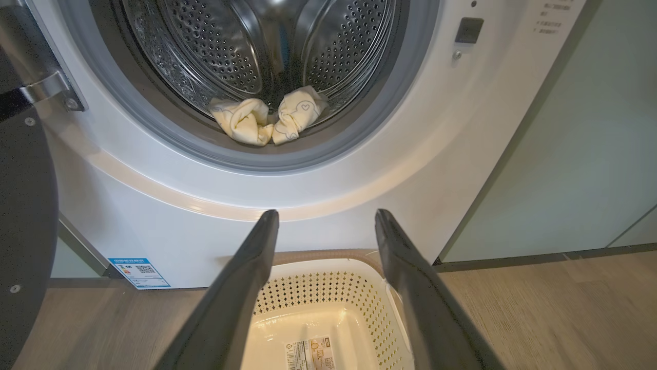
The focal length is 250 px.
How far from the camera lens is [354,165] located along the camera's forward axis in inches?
13.20

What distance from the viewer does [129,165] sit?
305 mm

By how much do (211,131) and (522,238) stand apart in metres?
0.564

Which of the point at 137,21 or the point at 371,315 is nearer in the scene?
the point at 137,21

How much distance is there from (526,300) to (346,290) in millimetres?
404

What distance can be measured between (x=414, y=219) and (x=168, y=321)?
509mm

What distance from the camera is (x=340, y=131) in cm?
30.6

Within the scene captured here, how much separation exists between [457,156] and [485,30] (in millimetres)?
140

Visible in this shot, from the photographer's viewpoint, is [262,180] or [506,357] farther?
[506,357]

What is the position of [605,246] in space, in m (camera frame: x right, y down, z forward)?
(0.634, 0.150, 0.538)

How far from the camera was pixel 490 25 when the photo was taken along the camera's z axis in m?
0.225

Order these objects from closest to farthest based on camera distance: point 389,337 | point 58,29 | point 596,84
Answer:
point 58,29 < point 596,84 < point 389,337

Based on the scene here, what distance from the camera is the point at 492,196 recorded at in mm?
373

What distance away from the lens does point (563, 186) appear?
0.375m

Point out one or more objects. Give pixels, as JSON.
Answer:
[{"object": "steel drum", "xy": [231, 52]}]

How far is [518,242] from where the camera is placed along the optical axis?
0.477m

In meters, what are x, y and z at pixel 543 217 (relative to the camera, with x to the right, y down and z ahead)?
(0.375, 0.064, 0.426)

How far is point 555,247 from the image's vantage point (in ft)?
1.667
